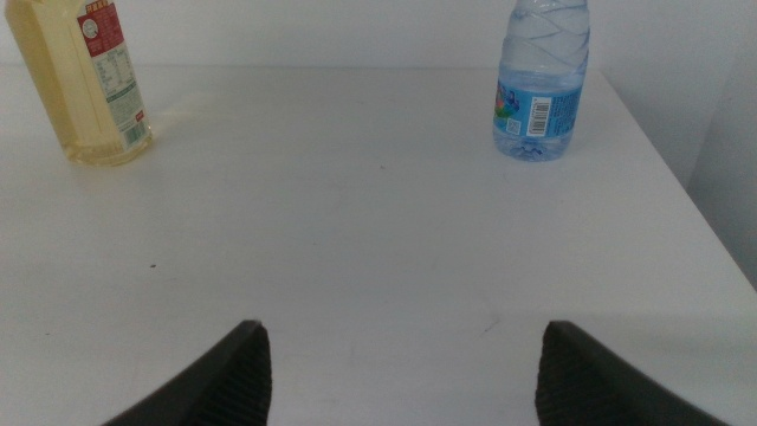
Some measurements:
Operator: How far sideways must you move the gripper to be aligned with the bottle located at (x=66, y=30)?
A: left by 22.6 centimeters B: right by 22.6 centimeters
Robot: A
Operator: tcp to the bottle located at (x=66, y=30) along the approach axis, how far
A: 8.3 centimeters B: 29.7 centimeters C: 56.2 centimeters D: 15.7 centimeters
Robot: B
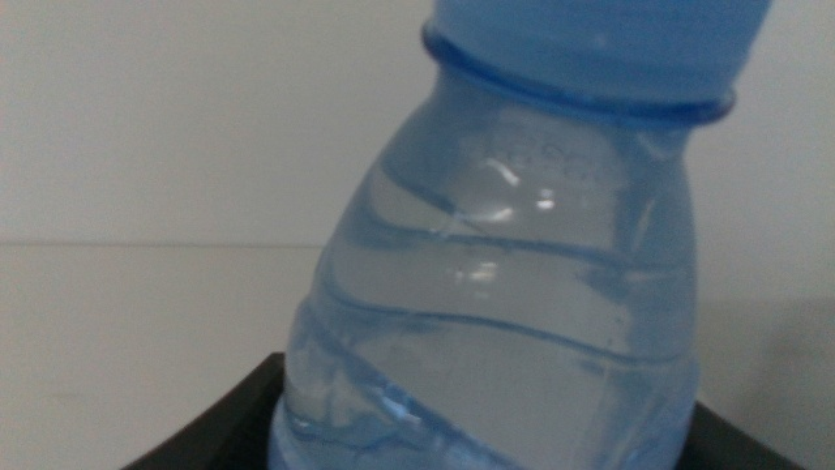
Operator: How far sideways must you move the gripper to be aligned with the bottle located at (x=523, y=144)?
A: right by 4.4 centimeters B: left by 4.4 centimeters
Robot: A
Operator: tcp to the bottle located at (x=523, y=144) along the approach axis, how far
A: 5.0 centimeters B: 7.7 centimeters C: 11.8 centimeters D: 18.1 centimeters
Robot: D
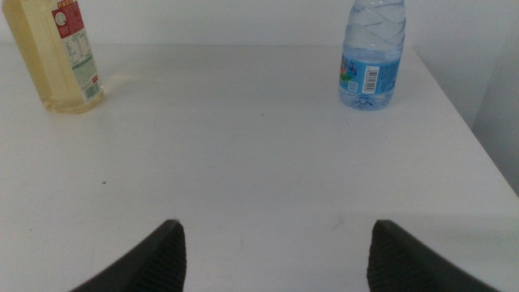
Operator: How far sideways must you move the gripper to be aligned with the bottle located at (x=44, y=20)?
A: left by 22.7 centimeters B: right by 22.7 centimeters
Robot: A
Operator: tcp to the bottle located at (x=44, y=20) along the approach axis, how far
A: 57.3 centimeters B: 15.1 centimeters C: 7.8 centimeters D: 29.4 centimeters
Robot: D
